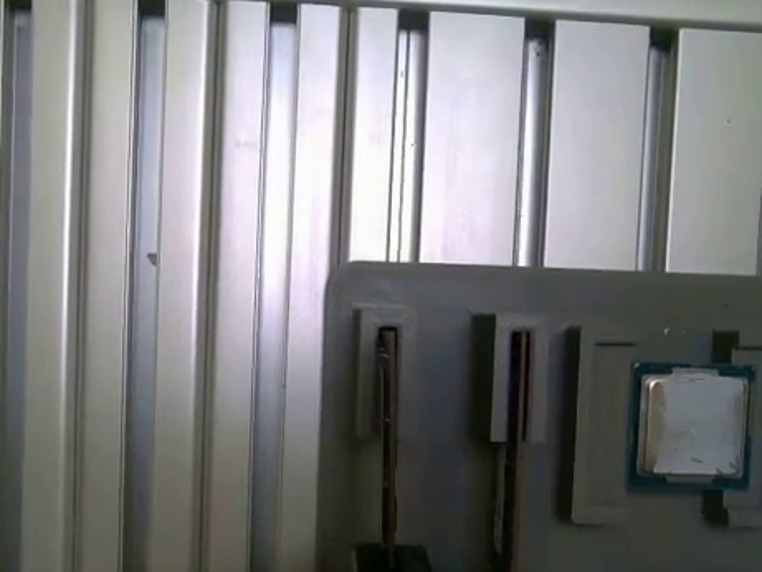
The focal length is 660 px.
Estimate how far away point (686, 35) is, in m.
0.20
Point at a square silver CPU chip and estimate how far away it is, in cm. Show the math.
Pixel: (693, 409)
Opposite edges: (688, 482), (695, 367)
Apparent size = √((695 - 688)² + (482 - 367)²) = 115 px
True size ≈ 3.4 cm
Distance from the camera = focal length · true size / apparent size = 660 · 3.4 / 115 = 19.5 cm
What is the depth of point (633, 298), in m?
0.20
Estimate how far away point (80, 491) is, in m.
0.20
